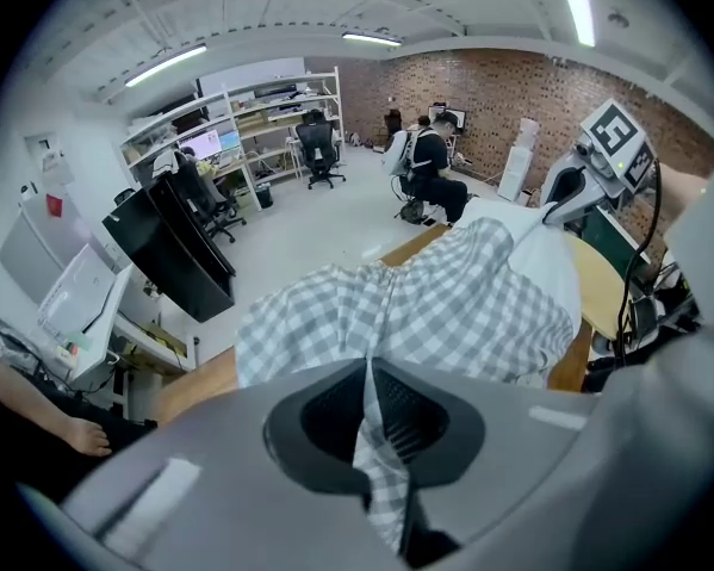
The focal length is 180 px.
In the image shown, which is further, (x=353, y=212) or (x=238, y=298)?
(x=353, y=212)

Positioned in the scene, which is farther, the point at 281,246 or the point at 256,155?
the point at 256,155

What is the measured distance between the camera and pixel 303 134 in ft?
6.01

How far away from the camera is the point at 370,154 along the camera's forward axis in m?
3.64

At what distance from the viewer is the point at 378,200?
2138mm

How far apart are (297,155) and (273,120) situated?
75.3 centimetres

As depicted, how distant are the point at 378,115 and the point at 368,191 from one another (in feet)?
10.36

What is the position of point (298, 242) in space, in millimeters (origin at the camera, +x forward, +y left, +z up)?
(1697, 574, 416)

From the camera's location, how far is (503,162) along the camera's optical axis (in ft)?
6.93

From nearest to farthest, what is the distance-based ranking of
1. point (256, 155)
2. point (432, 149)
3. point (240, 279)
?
1. point (432, 149)
2. point (240, 279)
3. point (256, 155)

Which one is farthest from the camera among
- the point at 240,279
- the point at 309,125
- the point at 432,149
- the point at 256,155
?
the point at 256,155

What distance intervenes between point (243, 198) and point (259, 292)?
1871 mm

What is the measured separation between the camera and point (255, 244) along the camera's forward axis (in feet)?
5.66

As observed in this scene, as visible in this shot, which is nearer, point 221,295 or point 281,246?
point 221,295

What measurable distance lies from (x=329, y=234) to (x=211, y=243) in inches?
41.93

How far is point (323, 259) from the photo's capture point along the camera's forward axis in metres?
1.53

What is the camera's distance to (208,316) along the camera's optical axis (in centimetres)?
119.5

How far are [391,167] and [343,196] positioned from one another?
1023 mm

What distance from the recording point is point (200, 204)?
1.39 m

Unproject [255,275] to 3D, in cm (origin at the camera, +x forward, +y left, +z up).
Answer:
(146.0, 88.1, 7.4)

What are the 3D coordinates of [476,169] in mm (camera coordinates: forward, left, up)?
(2600, -2227, 2135)

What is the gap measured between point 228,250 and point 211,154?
148.3 centimetres

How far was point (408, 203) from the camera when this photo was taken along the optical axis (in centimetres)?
172.6
